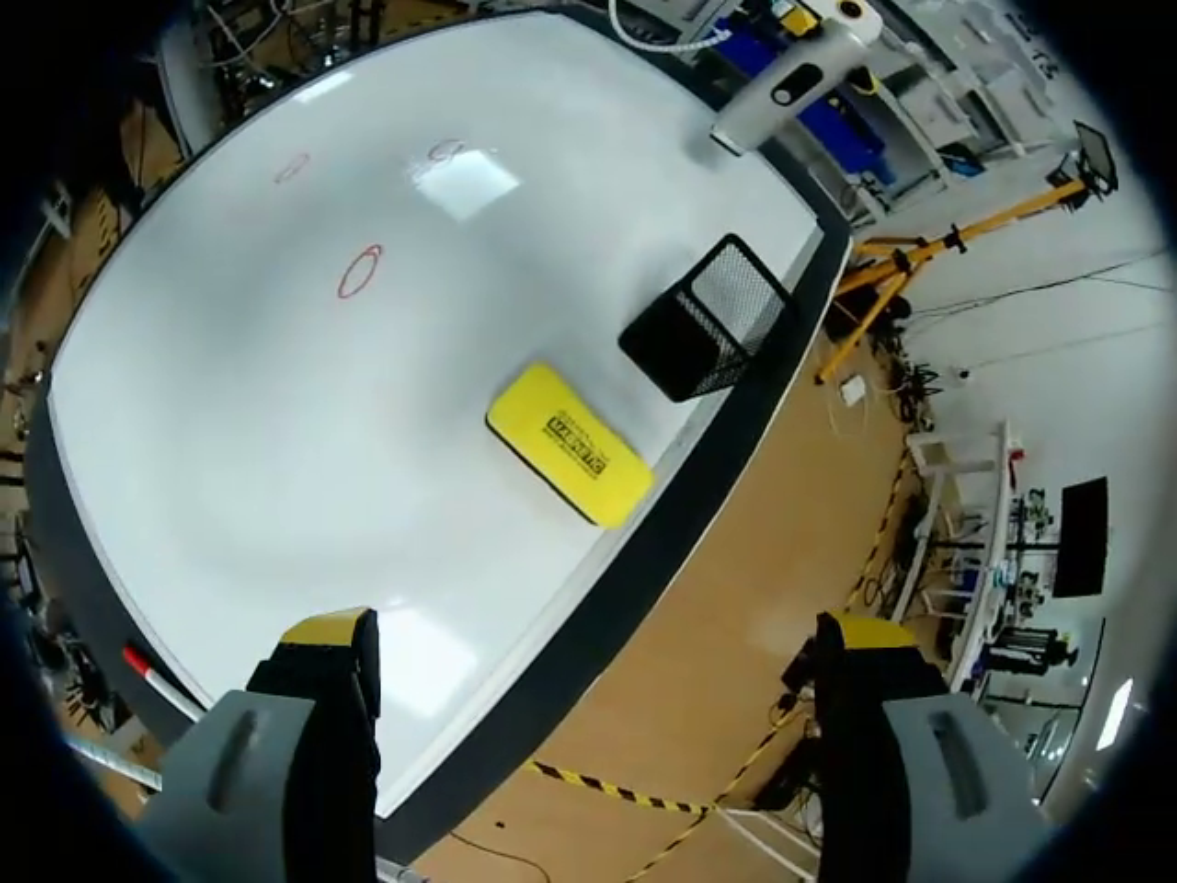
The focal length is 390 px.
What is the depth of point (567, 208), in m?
0.282
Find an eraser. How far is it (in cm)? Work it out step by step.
Location: (567, 444)
Edge pixels: (508, 385), (633, 510)
Apparent span = sqrt((633 - 508)**2 + (510 - 385)**2) = 177 px
Actual span ~ 11.2 cm
Distance from the camera = focal length * actual span / apparent span = 390 * 11.2 / 177 = 24.7 cm
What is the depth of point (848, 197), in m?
1.197
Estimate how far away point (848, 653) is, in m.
0.072
